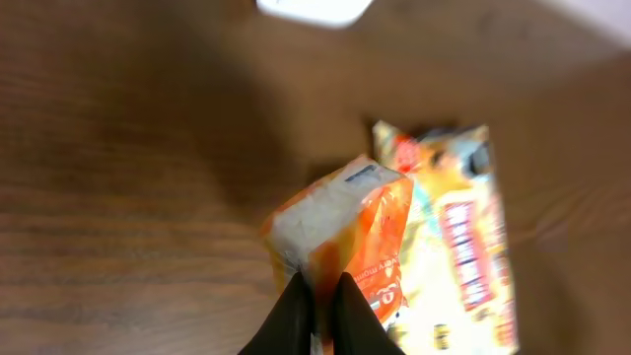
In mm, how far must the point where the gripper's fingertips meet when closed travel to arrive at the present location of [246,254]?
116

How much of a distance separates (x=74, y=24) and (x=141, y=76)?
1.59 inches

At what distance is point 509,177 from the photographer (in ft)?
1.189

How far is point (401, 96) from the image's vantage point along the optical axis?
0.292 m

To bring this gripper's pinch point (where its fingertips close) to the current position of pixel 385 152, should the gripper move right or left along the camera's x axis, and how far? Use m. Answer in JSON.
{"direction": "right", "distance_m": 0.052}

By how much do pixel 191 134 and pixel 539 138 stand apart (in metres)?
0.423

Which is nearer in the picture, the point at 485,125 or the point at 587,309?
the point at 485,125

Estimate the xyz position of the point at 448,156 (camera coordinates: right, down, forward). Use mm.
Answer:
(98, -16, 241)

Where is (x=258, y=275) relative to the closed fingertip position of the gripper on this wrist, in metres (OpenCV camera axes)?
(-0.037, 0.029, 0.109)

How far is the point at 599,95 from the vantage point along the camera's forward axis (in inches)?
21.08

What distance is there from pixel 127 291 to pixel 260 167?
10.3 cm

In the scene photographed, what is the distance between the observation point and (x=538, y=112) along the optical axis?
419 millimetres

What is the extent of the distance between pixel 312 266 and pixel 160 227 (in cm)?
13.2

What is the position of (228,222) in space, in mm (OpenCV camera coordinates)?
(-56, 28, 199)

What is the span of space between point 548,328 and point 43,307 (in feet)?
1.511

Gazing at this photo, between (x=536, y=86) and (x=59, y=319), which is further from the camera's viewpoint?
(x=536, y=86)

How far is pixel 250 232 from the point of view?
20.5 centimetres

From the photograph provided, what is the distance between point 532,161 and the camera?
39.4 cm

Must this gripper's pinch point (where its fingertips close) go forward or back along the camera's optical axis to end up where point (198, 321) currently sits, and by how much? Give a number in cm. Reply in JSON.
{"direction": "forward", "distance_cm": 8.8}

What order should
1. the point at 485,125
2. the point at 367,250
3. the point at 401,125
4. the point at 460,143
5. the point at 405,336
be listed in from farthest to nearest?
the point at 485,125 → the point at 401,125 → the point at 460,143 → the point at 405,336 → the point at 367,250

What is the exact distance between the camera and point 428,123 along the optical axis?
305 millimetres

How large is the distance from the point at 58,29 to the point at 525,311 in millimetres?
461

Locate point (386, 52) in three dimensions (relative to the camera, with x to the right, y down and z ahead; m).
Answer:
(0.063, -0.113, 0.290)

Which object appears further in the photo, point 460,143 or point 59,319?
point 460,143

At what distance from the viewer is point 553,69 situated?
18.06 inches

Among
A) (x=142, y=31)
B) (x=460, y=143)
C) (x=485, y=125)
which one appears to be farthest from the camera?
(x=485, y=125)

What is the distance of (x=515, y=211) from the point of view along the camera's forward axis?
0.359 metres
